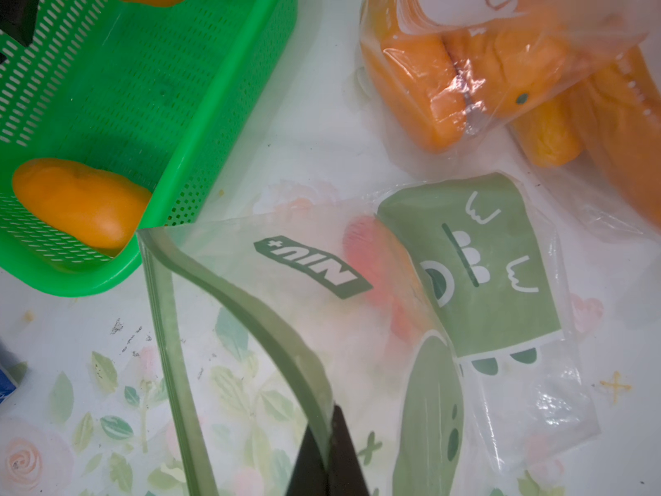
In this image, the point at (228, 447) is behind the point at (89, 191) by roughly 35 mm.
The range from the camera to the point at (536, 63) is 186 mm.
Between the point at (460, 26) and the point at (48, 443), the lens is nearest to the point at (460, 26).
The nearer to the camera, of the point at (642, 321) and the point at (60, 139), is the point at (642, 321).
